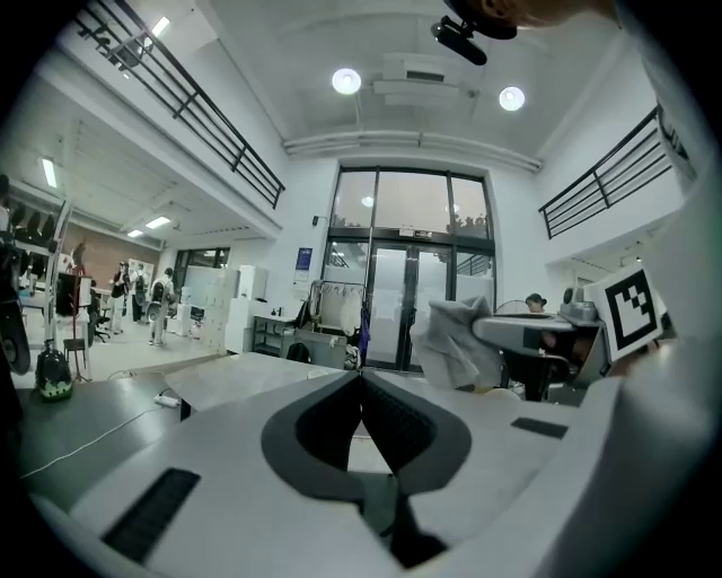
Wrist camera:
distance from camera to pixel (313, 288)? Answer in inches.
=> Around 120.2 inches
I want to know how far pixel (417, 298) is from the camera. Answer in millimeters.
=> Around 3146 millimeters
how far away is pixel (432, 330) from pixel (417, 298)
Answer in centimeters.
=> Around 311.8 centimeters
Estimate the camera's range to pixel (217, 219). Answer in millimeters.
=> Around 2823 millimeters
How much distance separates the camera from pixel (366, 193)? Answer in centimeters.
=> Around 354.8 centimeters
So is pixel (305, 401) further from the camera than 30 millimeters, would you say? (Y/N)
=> Y
